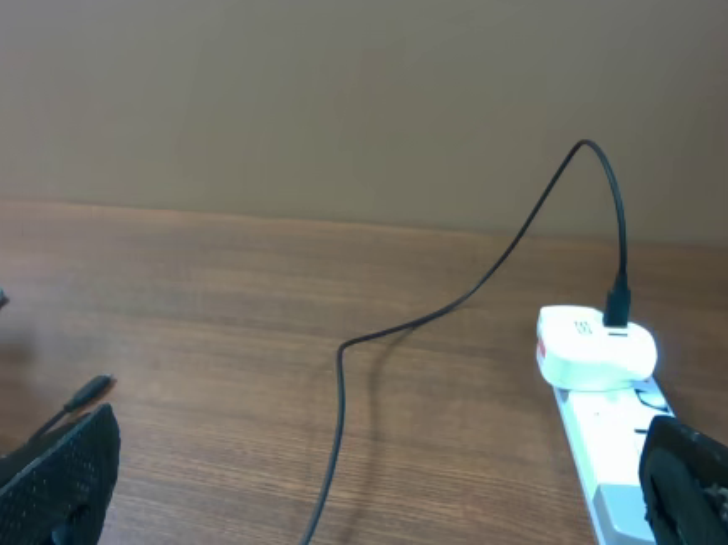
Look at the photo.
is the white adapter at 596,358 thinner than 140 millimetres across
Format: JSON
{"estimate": true}
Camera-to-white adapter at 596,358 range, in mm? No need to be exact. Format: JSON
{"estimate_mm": 330}
